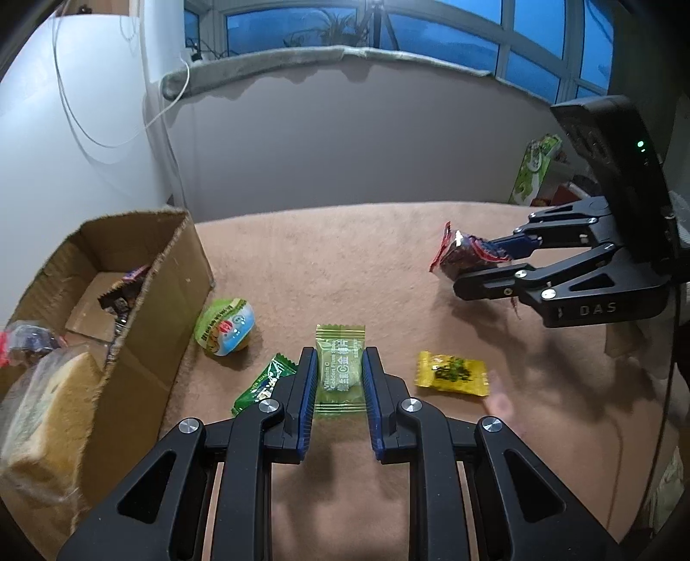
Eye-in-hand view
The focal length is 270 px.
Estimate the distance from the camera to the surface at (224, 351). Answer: Approx. 14.1cm
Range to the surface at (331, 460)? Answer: Approx. 11.6cm
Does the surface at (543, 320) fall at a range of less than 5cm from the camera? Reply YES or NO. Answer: NO
